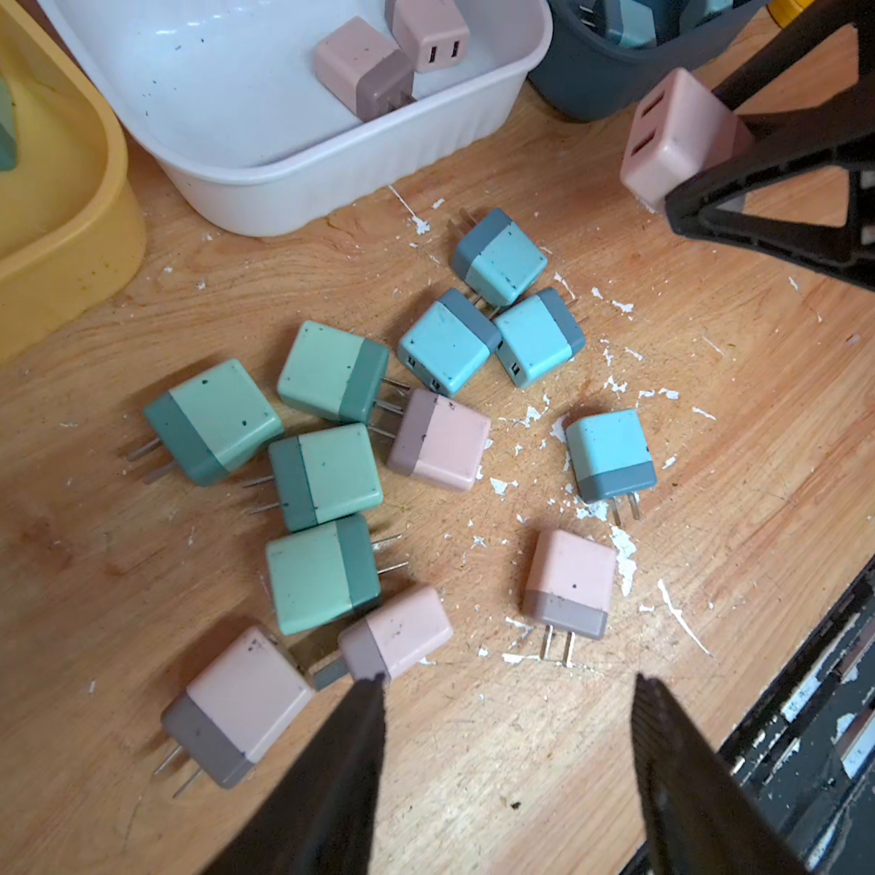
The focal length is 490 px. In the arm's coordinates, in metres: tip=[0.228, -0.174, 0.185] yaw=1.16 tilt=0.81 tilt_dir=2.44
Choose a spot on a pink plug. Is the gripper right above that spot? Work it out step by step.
Pink plug: at (397, 634)
Where the gripper would land: (418, 637)
Offset right in the image ≈ -0.009 m
Offset up in the image ≈ 0.001 m
Image right, in the arm's axes = (cos(yaw), sin(yaw)) = (cos(1.16), sin(1.16)) = (0.399, 0.917)
Image up, in the arm's axes = (-sin(yaw), cos(yaw)) = (-0.917, 0.399)
Move = offset right × image right + offset up × image up = -0.009 × (0.399, 0.917) + 0.001 × (-0.917, 0.399) = (-0.005, -0.008) m
Goal = tip + move = (0.228, -0.174) + (-0.005, -0.008) = (0.223, -0.182) m
Length of the move = √((-0.005)² + (-0.008)²) = 0.009 m
Lined up (within 0.02 m)? 0.009 < 0.02, so yes
